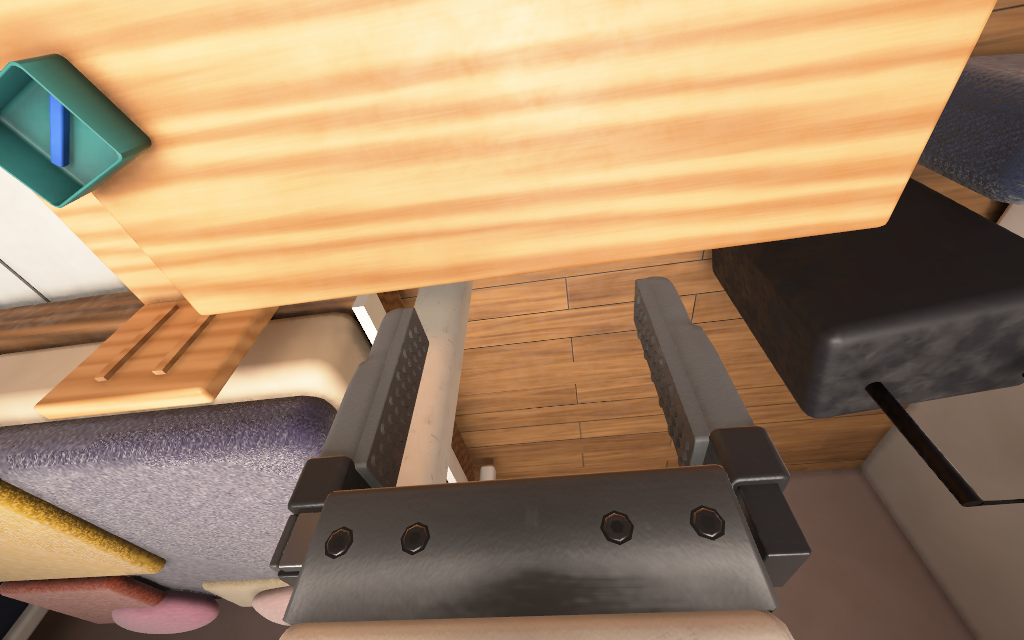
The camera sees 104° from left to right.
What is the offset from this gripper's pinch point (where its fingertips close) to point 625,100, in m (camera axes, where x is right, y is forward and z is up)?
(0.116, 0.297, 0.231)

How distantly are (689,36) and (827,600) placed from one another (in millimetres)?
2193

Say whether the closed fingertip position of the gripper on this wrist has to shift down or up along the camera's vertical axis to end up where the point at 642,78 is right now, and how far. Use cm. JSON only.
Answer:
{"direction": "up", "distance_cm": 24.6}

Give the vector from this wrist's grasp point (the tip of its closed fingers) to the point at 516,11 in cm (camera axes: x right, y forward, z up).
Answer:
(0.0, 24.8, 28.8)

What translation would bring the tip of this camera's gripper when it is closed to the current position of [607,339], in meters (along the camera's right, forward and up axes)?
(0.334, 1.294, -0.071)

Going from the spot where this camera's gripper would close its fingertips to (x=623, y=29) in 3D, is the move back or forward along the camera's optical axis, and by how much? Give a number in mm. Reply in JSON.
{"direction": "forward", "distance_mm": 256}

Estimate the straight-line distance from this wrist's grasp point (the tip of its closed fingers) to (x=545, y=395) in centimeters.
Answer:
154.3

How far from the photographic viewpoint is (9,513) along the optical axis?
960mm

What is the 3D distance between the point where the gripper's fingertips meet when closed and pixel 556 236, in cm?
42.3

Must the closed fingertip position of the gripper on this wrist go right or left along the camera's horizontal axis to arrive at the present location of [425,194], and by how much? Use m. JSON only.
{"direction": "left", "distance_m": 0.111}

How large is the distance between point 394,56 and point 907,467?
7.841ft

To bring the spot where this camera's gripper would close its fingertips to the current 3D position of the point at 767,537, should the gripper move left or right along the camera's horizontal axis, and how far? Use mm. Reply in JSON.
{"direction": "right", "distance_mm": 37}

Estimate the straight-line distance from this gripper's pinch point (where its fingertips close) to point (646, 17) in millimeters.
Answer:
398

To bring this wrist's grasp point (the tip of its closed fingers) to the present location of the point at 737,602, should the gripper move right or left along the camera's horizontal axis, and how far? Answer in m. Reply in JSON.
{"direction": "right", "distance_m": 0.025}

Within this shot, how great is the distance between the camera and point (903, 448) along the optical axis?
1.714m

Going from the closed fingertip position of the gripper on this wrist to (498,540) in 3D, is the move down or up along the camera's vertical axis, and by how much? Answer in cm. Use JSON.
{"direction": "down", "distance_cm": 3.6}

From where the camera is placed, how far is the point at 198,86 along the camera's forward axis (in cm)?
42.1

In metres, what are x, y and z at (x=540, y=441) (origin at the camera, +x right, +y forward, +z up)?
(0.132, 1.862, -0.563)

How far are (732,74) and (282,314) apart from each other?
1088 mm

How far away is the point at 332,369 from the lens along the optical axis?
910 millimetres
